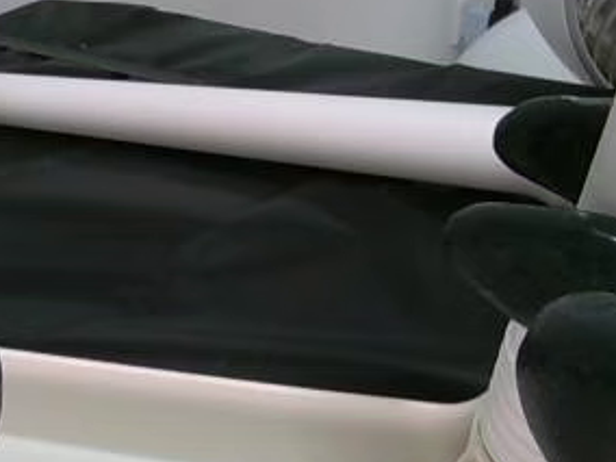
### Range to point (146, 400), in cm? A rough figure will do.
23 centimetres

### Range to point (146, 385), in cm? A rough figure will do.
23 centimetres

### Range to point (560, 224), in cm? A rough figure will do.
15 centimetres

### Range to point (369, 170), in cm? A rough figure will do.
36 centimetres

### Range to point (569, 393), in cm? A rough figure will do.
9 centimetres

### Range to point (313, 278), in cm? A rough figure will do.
31 centimetres

